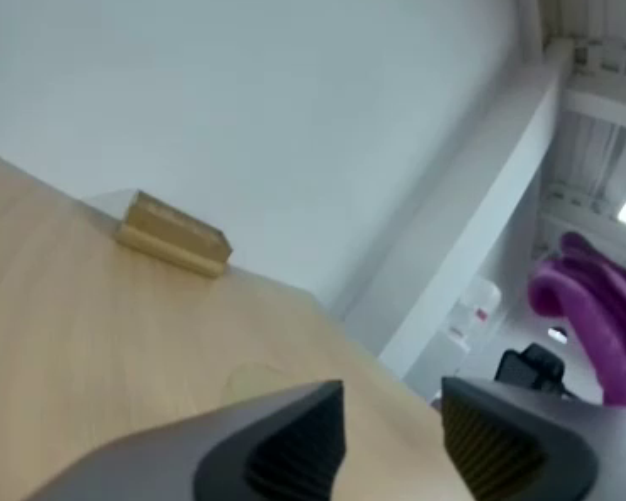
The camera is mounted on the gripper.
Operator: So how far away from us is pixel (535,330) in this picture?
Robot: Approx. 2655 mm.
Operator: Which one is more in the foreground, pixel (276,219) or pixel (395,464)?
Robot: Pixel (395,464).
Operator: Going by depth from the camera, is pixel (242,312) the nearer one relative to pixel (389,373)? True or false?
Robot: True.
Operator: Please tell me the depth of pixel (178,352) as seen from the camera.
Robot: Approx. 330 mm.
